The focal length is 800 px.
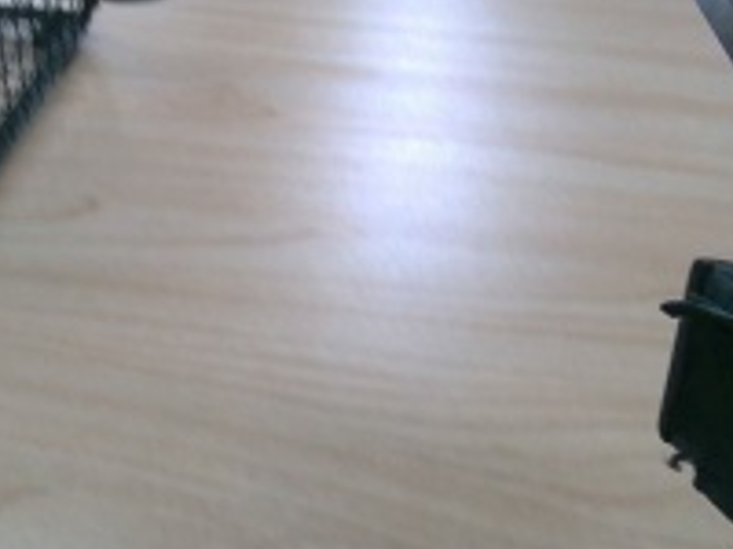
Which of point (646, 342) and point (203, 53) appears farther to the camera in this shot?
point (203, 53)

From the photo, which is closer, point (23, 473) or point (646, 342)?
point (23, 473)

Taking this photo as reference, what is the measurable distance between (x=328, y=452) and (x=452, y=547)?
1.25 inches

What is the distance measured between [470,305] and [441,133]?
0.082m

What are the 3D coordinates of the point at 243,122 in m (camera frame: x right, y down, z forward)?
(-0.043, -0.053, 0.273)

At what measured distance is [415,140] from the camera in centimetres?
27.7

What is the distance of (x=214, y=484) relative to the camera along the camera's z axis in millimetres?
170

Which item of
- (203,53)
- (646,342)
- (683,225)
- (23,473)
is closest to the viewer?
(23,473)

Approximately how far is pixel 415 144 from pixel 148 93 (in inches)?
3.85

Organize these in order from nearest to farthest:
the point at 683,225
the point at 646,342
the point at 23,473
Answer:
the point at 23,473, the point at 646,342, the point at 683,225

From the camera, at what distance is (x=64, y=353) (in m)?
0.189

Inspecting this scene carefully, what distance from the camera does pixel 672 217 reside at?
0.858ft

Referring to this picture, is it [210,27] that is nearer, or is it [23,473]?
[23,473]

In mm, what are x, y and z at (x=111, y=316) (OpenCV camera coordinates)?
(-66, 11, 200)

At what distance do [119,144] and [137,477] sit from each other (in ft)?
0.418

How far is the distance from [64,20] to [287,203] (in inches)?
5.33

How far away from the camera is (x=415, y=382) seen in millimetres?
199

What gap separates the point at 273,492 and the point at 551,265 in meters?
0.109

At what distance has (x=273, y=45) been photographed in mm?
317

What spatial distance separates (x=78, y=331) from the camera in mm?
194

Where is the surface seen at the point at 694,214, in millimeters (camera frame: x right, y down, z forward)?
(96, -19, 264)

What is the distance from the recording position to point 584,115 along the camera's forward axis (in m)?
0.301

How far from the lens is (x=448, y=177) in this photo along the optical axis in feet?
0.866
